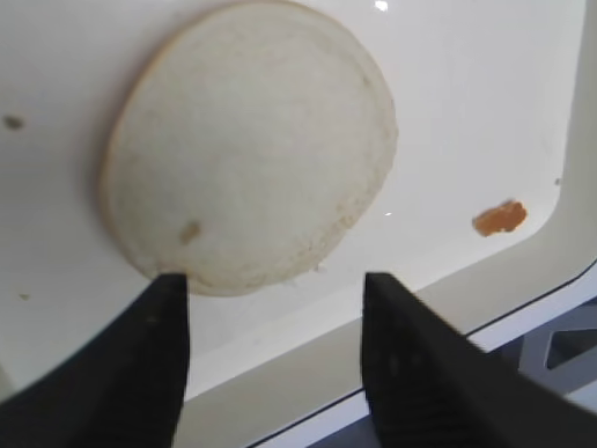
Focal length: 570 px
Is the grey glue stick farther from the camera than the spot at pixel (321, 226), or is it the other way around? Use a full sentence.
I can't answer that: there isn't a grey glue stick in the photo.
At which pixel can you see a small orange crumb, and how far away, in mm?
(500, 219), 249 mm
